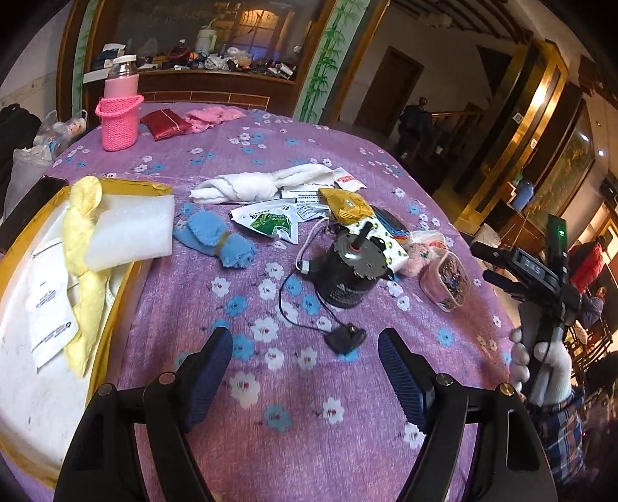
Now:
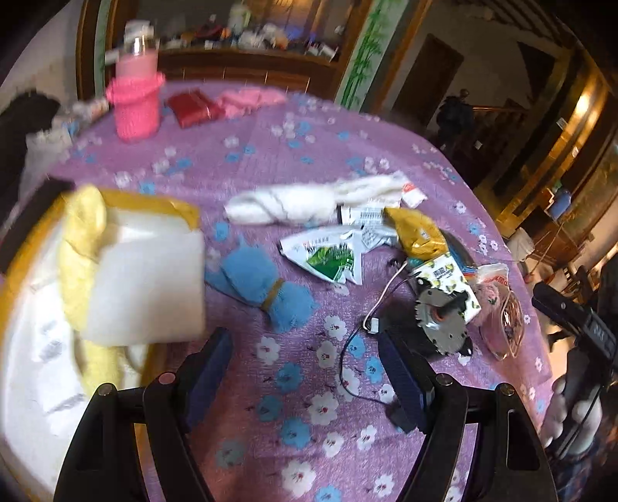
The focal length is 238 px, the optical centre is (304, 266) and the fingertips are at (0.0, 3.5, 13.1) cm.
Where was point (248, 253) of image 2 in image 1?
[206, 214]
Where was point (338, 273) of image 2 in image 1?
[275, 230]
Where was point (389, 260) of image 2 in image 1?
[323, 228]
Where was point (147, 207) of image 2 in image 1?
[131, 192]
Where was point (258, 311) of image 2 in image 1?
[213, 258]
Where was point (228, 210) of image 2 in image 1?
[193, 192]
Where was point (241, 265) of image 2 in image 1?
[201, 220]
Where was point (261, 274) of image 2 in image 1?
[215, 226]
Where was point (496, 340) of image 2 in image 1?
[436, 290]
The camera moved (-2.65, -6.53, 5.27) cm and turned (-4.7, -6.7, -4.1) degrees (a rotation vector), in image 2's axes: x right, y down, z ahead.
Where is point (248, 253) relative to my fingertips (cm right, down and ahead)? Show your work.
In image 1: (206, 214)
Lens distortion: too large to triangulate
Estimated depth ≈ 16.4 cm
Right of the camera = (x - centre x) × depth / focal length = (248 - 304) × 16.4 / 238 = -3.9 cm
Down from the camera = (y - centre y) × depth / focal length = (253 - 266) × 16.4 / 238 = -0.9 cm
Offset = (right, down, depth) - fingertips = (-3.9, -0.9, 16.4) - (0.0, 3.5, 13.1) = (-3.9, -4.4, 3.3) cm
If I closed now, would that point be between the fingertips? no
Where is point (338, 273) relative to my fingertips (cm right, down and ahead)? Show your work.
In image 1: (275, 230)
Lens distortion: small
With the camera's turn undone = (275, 230) rotated by (4.7, 6.7, 4.1) degrees = (306, 209)
Parallax in y = 209 - 273 = -64 px
Pixels from centre = 209 - 266 = -57 px
Depth = (focal length × move down - pixels from centre × move ahead) / parallax = (238 × (-6.53) - (-57) × 5.27) / (-64) = (-1554.14 - (-300.39)) / (-64) = -1253.75 / (-64) = 19.6 cm
Right of the camera = (x - centre x) × depth / focal length = (338 - 304) × 19.6 / 238 = 2.8 cm
Down from the camera = (y - centre y) × depth / focal length = (273 - 266) × 19.6 / 238 = 0.6 cm
Offset = (right, down, depth) - fingertips = (2.8, 0.6, 19.6) - (0.0, 3.5, 13.1) = (2.8, -2.9, 6.5) cm
If I closed now, would that point be between the fingertips? no
